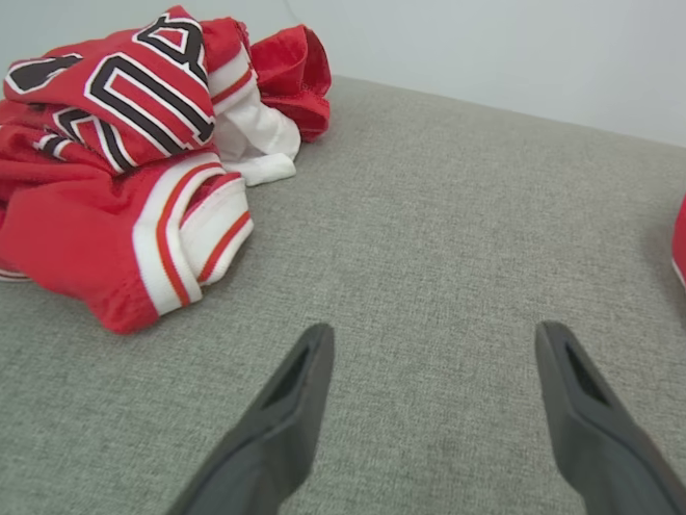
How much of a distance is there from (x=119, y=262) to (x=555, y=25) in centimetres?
53.9

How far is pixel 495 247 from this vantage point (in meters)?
0.24

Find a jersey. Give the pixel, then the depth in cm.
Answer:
(107, 136), 22.5 cm

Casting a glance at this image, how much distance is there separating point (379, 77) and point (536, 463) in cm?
54.9

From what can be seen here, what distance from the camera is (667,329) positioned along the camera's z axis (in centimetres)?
19.3

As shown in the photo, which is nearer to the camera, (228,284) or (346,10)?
(228,284)

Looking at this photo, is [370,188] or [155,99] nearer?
[155,99]

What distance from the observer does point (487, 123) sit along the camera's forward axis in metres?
0.38

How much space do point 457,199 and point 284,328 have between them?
0.415 feet

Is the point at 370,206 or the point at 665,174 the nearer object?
the point at 370,206

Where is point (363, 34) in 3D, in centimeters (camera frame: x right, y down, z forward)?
(2.5, -25.2, 61.0)

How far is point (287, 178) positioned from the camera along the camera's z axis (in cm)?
28.2

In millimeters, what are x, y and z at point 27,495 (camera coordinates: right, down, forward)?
(-94, 71, 154)

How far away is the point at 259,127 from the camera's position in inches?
10.82

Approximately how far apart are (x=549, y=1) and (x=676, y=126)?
20.5 cm

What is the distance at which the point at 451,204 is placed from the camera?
0.871ft

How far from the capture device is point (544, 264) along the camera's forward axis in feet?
0.74

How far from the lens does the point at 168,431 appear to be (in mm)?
166
